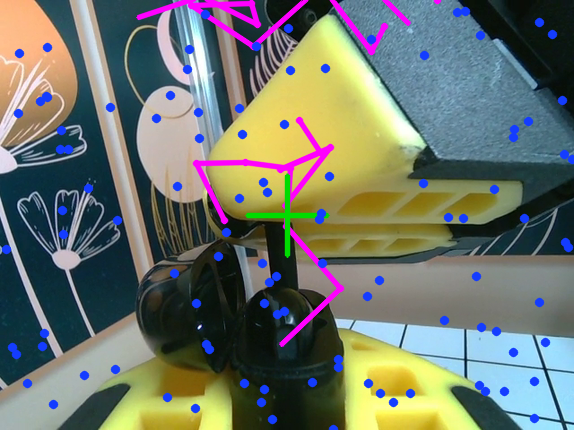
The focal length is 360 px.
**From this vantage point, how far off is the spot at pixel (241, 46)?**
Roughly 30.2 inches.

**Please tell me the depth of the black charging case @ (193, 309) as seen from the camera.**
I'd estimate 2.4 inches.

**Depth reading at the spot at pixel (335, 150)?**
Close to 2.4 inches.

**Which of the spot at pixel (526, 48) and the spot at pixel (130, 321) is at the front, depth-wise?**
The spot at pixel (526, 48) is closer to the camera.

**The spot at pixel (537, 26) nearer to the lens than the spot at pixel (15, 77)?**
Yes

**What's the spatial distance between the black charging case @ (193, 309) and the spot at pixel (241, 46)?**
Straight line: 31.8 inches.

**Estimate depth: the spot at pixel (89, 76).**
The depth is 23.2 inches.

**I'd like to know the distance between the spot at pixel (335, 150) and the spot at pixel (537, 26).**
Just about 2.5 inches.

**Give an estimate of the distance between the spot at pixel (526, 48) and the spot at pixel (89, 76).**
About 26.4 inches, straight-line.

